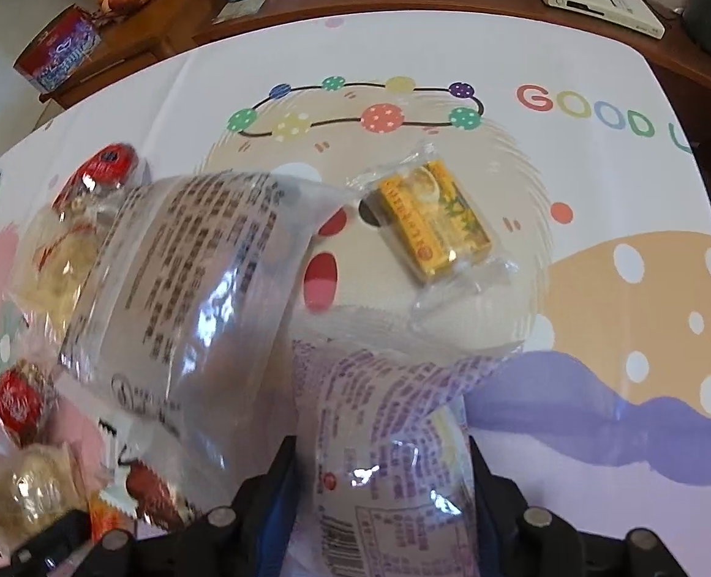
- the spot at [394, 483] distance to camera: 8 centimeters
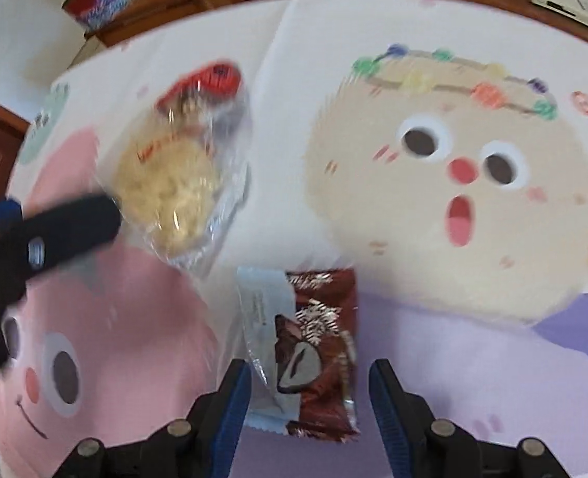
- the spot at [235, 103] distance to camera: 16 centimeters
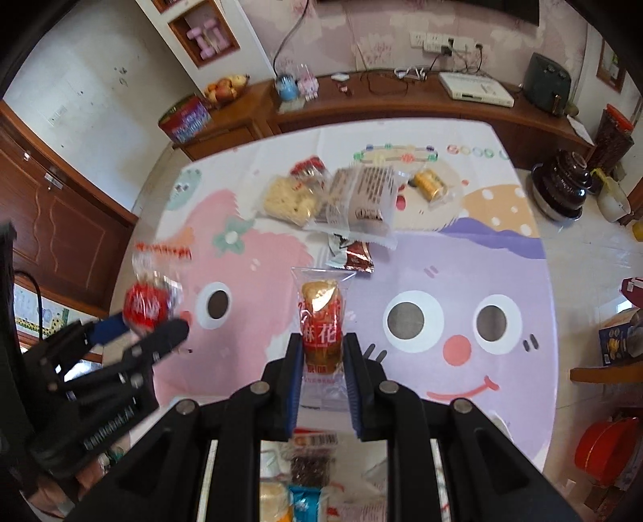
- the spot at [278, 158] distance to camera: 39 centimeters
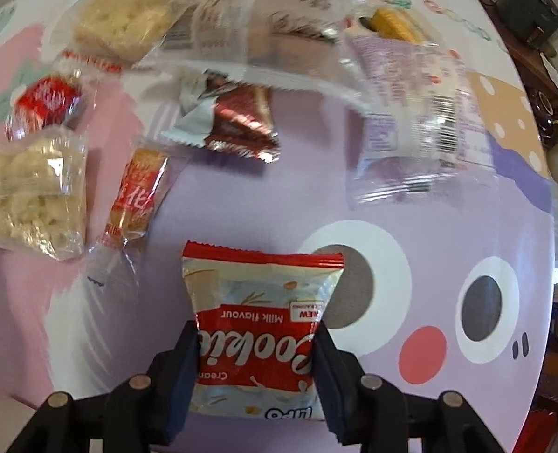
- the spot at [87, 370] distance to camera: 12 centimeters
